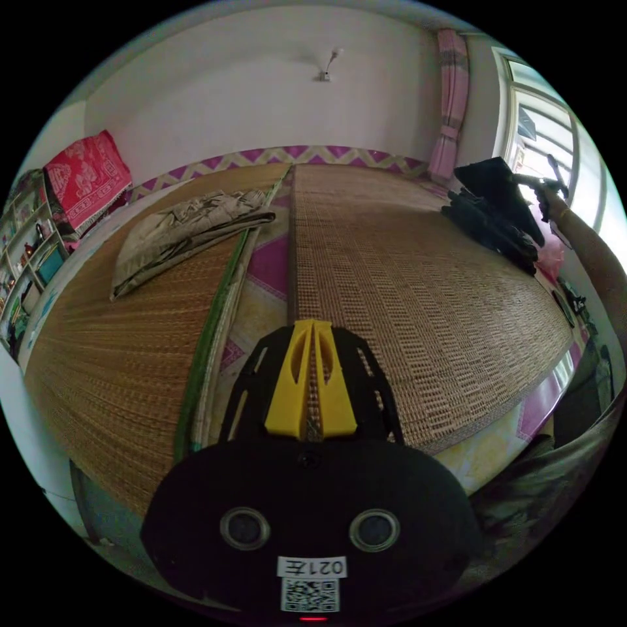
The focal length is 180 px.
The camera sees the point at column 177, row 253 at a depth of 0.349 meters.
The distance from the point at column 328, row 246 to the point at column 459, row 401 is 0.392 meters.
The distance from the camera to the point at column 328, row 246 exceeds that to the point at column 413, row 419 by 0.222 meters.
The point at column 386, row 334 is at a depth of 0.262 meters.
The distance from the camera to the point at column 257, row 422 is 0.062 meters.
